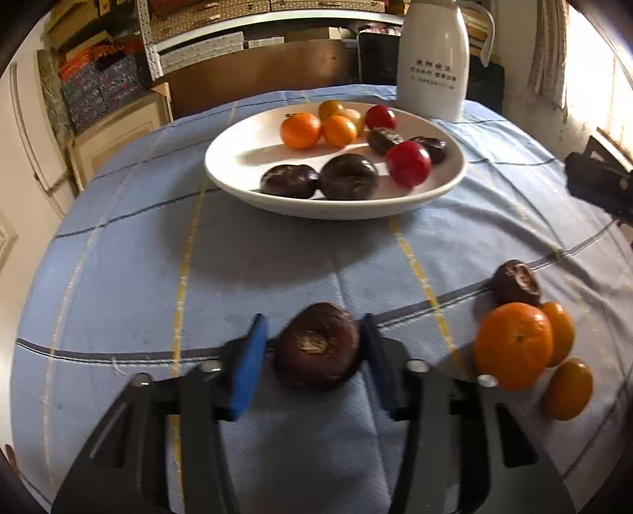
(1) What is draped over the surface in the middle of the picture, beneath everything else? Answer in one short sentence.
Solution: It is a blue checked tablecloth.
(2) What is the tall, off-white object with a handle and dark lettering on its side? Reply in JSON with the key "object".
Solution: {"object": "pitcher"}
(3) Estimate the distance from the camera to the white plate at (237, 173).
Solution: I'd say 0.210 m.
(4) distance camera the dark brown fruit at (316, 349)
Solution: Depth: 0.101 m.
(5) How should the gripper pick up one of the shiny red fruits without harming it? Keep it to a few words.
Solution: Grip gently to avoid bruising it.
(6) I need to know which is nearer the camera, the point at (149, 104) or the point at (487, 206).
Solution: The point at (487, 206), I think.
(7) Assess if the point at (347, 152) is at a larger distance from the camera than the point at (383, 330). True or false?
Solution: True.
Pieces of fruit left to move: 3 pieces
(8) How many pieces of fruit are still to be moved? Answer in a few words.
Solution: 3 pieces
